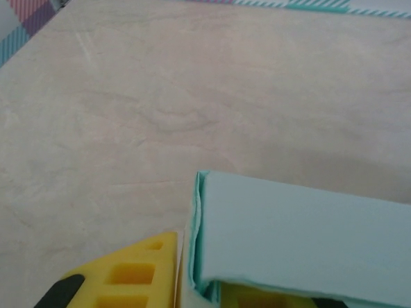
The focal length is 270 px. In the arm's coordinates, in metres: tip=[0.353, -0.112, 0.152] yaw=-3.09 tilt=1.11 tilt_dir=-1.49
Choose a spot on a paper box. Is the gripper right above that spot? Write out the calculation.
Paper box: pixel (299, 232)
Spot straight below the gripper: (194, 302)
Gap right in the image: about 0.027 m
Gap up in the image: about -0.007 m (measured in the arm's xy plane; from this camera angle, the point appears above the landing spot)
Image right, in the arm's axes = (cos(yaw), sin(yaw)) = (cos(-3.09), sin(-3.09)) = (-0.999, -0.052)
Image up, in the arm's axes = (-sin(yaw), cos(yaw)) = (0.052, -0.999)
Move = gap right * image right + gap up * image up = 0.027 * (-0.999, -0.052) + (-0.007) * (0.052, -0.999) = (-0.027, 0.006) m
Target = tip + move = (0.353, -0.112) + (-0.027, 0.006) = (0.326, -0.106) m
Distance to move = sqrt((-0.027)^2 + 0.006^2) = 0.028 m
Lined up (within 0.02 m)? 0.028 >= 0.02, so no
